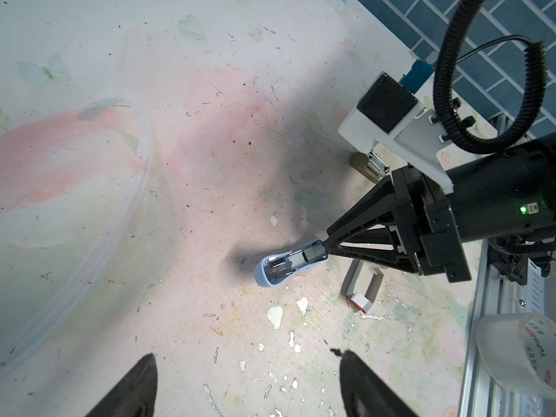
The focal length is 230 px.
point (48, 259) or point (94, 154) in front: point (48, 259)
point (14, 41) or point (384, 64) in front: point (14, 41)
point (341, 169) or point (161, 338) in front: point (161, 338)
